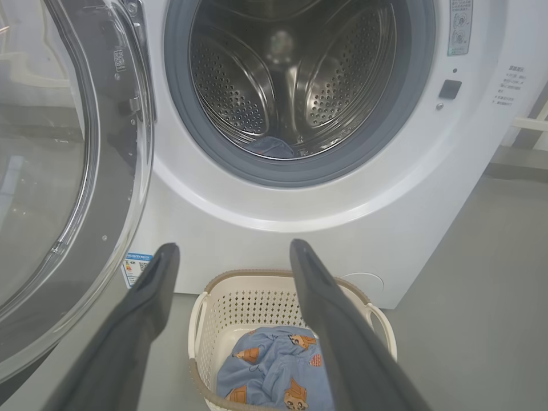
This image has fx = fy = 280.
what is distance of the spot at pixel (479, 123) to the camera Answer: 14.8 inches
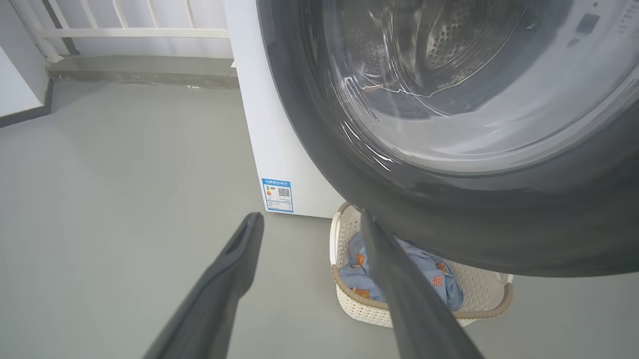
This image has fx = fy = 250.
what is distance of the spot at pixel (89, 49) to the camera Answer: 47.5 inches
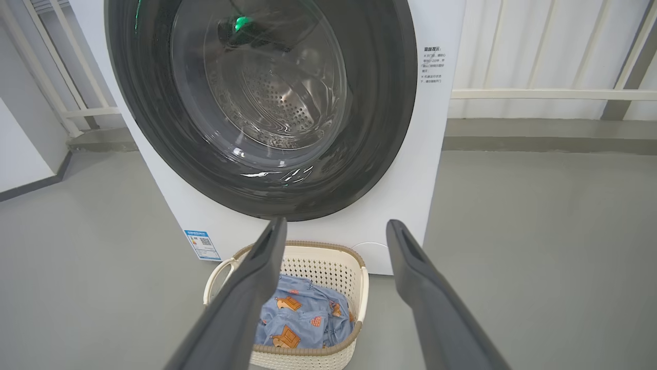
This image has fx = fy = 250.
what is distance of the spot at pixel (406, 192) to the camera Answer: 17.4 inches
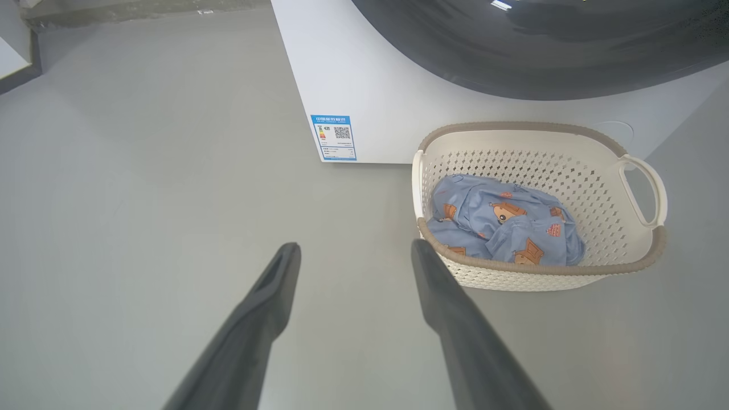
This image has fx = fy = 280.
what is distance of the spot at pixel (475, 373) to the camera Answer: 2.4 inches
